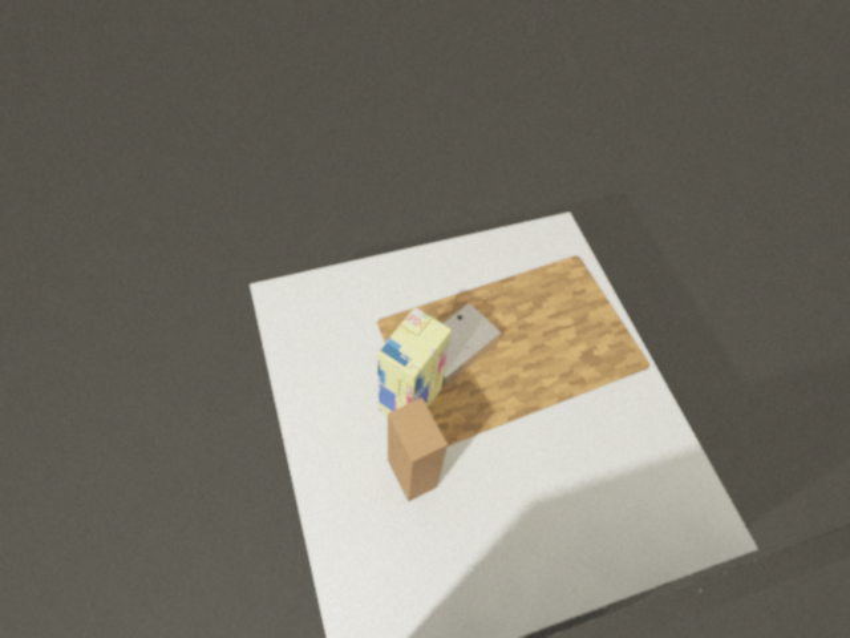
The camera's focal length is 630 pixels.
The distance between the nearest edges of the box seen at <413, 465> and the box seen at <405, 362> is 0.031 meters.
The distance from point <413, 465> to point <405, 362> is 0.153 meters.
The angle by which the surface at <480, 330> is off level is 0°.
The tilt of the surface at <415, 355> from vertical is 90°.
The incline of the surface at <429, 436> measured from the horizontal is 0°.
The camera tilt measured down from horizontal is 59°.
